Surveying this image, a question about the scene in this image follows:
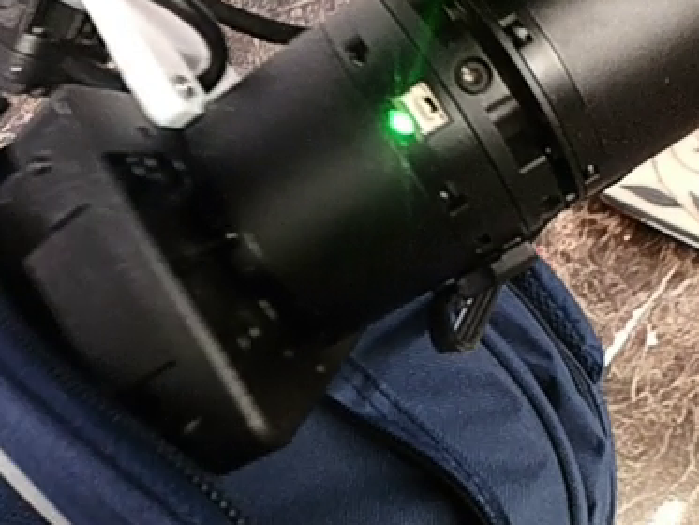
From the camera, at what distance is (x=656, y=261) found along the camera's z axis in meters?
0.34

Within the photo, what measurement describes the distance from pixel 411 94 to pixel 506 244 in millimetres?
31

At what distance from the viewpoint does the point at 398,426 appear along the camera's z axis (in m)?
0.15

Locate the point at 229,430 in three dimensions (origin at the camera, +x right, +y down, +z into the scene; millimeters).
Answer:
(-17, 24, 87)

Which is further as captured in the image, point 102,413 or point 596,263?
point 596,263

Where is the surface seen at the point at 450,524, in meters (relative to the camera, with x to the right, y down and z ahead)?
(0.026, 0.063, 0.147)

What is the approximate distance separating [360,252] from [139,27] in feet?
0.19

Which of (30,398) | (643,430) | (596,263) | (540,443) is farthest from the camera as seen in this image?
(596,263)

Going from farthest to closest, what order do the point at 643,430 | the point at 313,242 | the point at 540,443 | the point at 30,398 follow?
the point at 643,430 > the point at 540,443 > the point at 313,242 > the point at 30,398

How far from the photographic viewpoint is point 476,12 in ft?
0.30

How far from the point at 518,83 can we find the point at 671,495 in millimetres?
277

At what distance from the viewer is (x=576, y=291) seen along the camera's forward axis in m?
0.34

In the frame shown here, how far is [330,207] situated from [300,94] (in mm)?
20

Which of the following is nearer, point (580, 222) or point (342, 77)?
point (342, 77)

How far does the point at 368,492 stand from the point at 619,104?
100 millimetres

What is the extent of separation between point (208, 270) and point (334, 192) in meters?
0.02

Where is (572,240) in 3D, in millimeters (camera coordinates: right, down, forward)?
(126, -13, 348)

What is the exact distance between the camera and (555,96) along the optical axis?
93mm

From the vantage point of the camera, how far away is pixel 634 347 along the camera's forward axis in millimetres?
320

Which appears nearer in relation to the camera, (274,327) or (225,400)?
(225,400)

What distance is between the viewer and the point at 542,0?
90mm

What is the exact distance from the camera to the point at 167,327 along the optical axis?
0.284 feet

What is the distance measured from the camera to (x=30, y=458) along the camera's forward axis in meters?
0.08
